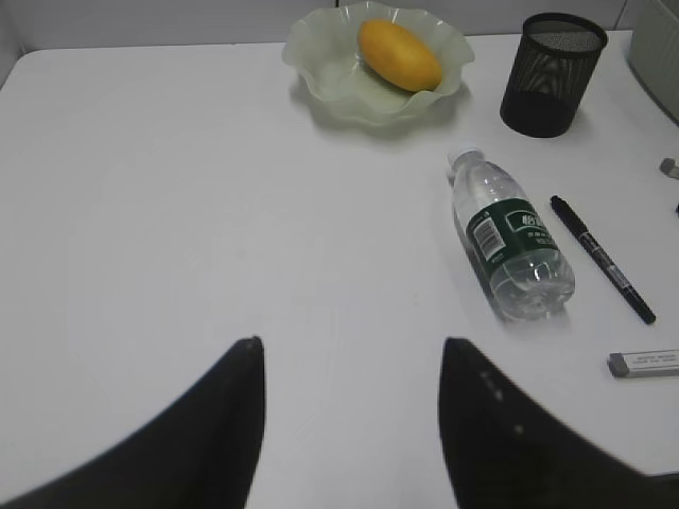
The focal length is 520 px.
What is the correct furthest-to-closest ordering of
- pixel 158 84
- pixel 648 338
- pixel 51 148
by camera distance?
pixel 158 84 → pixel 51 148 → pixel 648 338

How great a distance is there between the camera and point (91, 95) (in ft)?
1.947

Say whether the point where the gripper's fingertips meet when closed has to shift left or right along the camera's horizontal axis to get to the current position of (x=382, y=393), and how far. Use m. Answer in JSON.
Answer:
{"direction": "right", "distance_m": 0.027}

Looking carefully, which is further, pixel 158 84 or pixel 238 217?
pixel 158 84

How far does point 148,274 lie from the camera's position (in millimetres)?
431

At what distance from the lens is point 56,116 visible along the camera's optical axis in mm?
568

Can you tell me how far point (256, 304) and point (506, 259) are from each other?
7.75 inches

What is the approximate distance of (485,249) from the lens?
0.412m

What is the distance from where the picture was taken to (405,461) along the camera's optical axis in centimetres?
33.9

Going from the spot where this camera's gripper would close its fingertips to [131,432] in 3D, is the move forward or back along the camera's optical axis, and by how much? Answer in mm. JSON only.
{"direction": "forward", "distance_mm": 226}

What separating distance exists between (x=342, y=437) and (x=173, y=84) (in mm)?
454

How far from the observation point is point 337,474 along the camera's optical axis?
333 millimetres

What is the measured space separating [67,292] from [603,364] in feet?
1.362

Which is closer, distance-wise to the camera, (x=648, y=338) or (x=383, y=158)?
(x=648, y=338)

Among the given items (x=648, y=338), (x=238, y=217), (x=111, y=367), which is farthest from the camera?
(x=238, y=217)

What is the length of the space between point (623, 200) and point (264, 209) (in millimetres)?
344

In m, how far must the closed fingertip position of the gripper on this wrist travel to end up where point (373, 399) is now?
0.260

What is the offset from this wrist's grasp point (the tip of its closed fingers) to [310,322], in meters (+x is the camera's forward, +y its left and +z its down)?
(0.285, 0.026, 0.032)

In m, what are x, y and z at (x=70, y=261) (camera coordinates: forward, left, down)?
(0.438, 0.224, 0.021)

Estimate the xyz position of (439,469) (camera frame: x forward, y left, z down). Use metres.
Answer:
(0.337, -0.064, 0.149)

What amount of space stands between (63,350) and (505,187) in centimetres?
36.4

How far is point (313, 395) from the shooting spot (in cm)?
36.7

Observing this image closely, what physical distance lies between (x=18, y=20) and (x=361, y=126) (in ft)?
1.418

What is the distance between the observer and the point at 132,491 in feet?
0.208

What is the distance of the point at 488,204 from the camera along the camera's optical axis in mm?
426

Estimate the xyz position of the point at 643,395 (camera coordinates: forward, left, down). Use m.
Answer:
(0.376, -0.217, 0.113)

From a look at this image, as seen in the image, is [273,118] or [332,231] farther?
[273,118]
